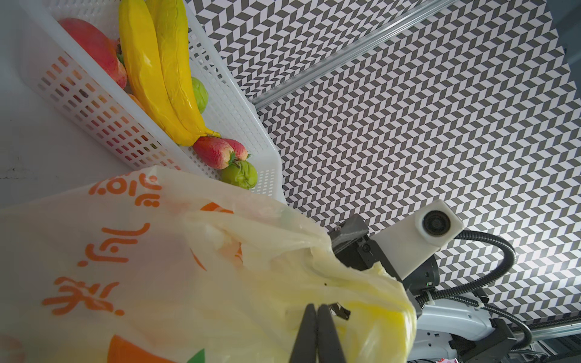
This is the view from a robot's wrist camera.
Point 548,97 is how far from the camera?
About 59.8 centimetres
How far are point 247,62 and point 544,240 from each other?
About 102.6 centimetres
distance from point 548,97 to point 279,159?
About 80.3 centimetres
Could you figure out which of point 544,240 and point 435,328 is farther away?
Point 544,240
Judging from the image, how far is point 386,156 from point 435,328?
About 51.3 centimetres
